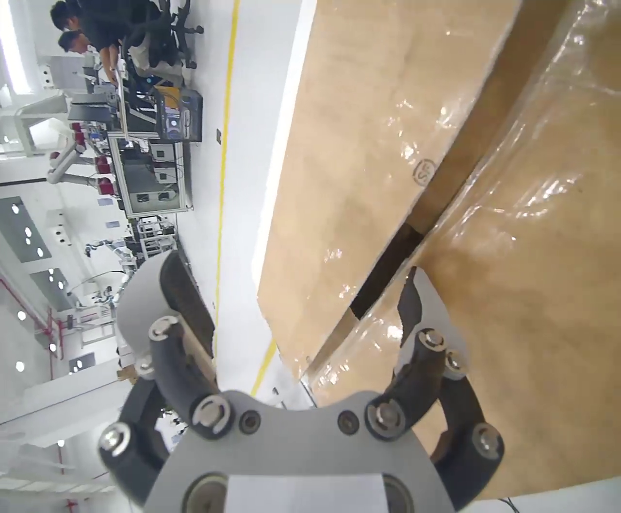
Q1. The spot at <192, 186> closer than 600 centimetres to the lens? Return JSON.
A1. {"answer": true}

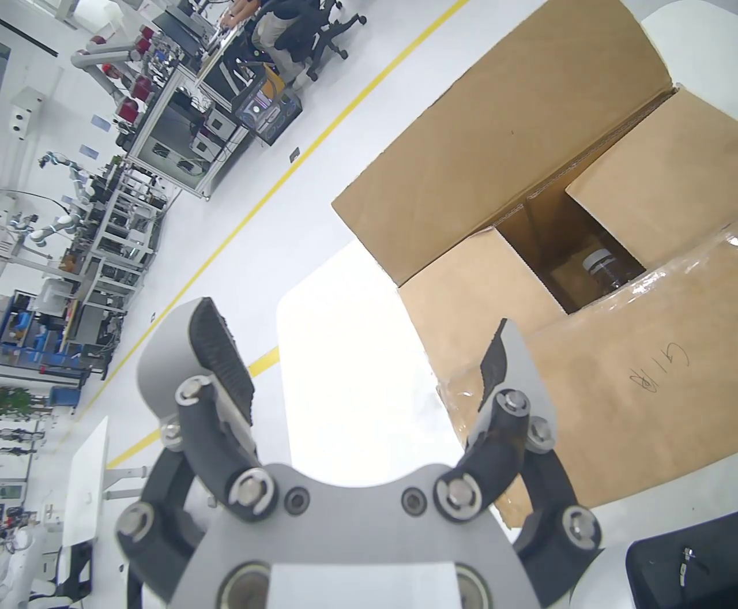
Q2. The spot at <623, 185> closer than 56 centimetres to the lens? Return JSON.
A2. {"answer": true}

